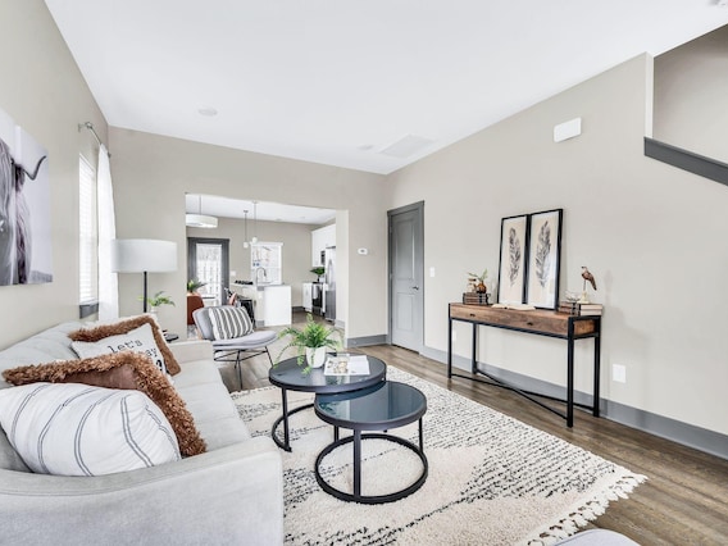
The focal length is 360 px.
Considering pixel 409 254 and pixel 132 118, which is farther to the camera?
pixel 409 254

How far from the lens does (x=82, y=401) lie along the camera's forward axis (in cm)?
102

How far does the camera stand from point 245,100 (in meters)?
3.38

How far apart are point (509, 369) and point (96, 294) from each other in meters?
4.05

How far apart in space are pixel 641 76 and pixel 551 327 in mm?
1964

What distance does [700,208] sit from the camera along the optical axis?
7.47 ft

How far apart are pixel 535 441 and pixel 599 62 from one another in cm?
283

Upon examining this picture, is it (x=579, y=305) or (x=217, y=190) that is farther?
(x=217, y=190)

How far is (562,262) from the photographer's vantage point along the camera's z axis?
3098 millimetres

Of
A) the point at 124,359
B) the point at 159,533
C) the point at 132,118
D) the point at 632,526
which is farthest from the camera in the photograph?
the point at 132,118

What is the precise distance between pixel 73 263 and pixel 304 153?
115 inches

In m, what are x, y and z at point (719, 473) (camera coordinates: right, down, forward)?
(2.05, 1.16, 1.99)

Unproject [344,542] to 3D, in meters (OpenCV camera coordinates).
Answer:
(-0.08, 1.15, 1.52)

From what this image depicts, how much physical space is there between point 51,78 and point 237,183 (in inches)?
93.3

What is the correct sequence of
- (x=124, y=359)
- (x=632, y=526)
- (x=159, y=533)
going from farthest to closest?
1. (x=632, y=526)
2. (x=124, y=359)
3. (x=159, y=533)

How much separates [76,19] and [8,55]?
86 centimetres

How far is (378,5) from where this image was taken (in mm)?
2158

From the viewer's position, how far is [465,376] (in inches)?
153

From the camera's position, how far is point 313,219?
966 cm

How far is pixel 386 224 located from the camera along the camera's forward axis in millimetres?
5713

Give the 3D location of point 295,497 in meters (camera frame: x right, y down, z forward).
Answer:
(-0.34, 1.14, 1.83)

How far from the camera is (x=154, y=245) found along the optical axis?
128 inches

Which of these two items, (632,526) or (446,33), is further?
(446,33)
